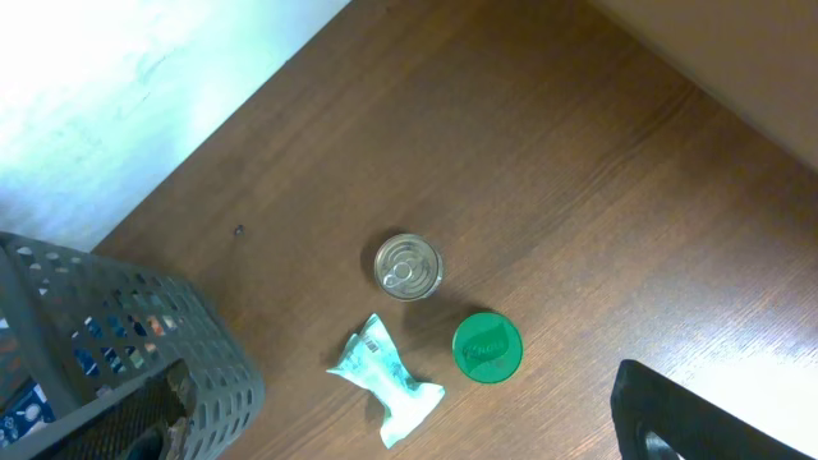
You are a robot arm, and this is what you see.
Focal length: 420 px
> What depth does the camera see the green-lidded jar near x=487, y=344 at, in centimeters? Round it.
39 centimeters
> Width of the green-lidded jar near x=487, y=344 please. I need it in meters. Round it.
0.06 meters
